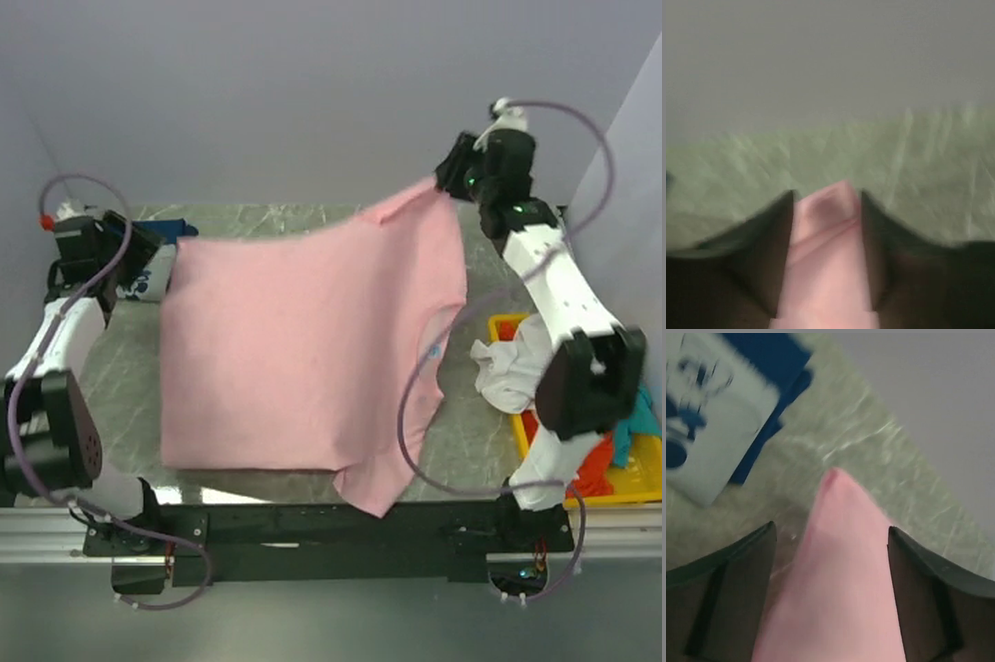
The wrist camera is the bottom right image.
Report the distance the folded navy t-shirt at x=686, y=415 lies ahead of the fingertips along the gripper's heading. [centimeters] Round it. 12 centimeters
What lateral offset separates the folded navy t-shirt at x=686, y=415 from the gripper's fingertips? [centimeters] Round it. left 13 centimeters
